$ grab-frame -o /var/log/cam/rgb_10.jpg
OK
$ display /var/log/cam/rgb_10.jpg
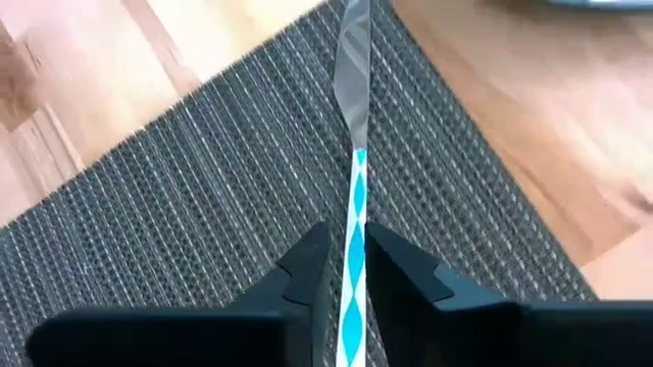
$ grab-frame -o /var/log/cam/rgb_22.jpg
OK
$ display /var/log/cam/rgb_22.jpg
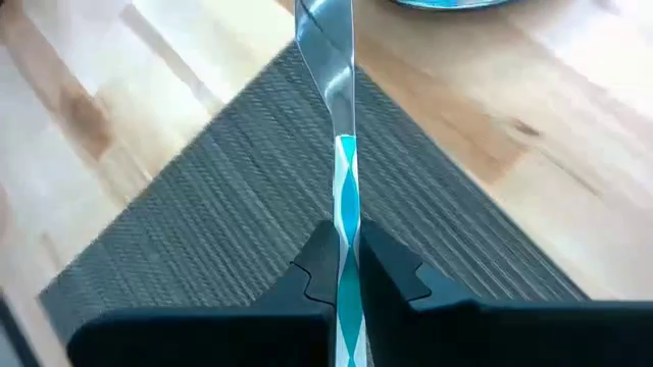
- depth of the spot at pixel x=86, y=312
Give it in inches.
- 11.7 inches
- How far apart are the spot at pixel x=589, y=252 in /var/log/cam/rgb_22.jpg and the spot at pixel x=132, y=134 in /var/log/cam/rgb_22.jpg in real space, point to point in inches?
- 14.3 inches
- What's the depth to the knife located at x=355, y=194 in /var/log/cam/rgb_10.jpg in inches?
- 6.7 inches
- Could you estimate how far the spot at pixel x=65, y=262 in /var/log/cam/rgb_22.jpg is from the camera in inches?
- 12.1 inches
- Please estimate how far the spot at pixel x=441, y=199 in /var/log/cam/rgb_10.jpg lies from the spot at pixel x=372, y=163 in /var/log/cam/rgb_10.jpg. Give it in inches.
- 1.5 inches
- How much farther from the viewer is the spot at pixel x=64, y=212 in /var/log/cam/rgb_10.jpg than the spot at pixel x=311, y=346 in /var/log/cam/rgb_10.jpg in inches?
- 5.7 inches
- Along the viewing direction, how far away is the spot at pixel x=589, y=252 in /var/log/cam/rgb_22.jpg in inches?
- 8.0 inches
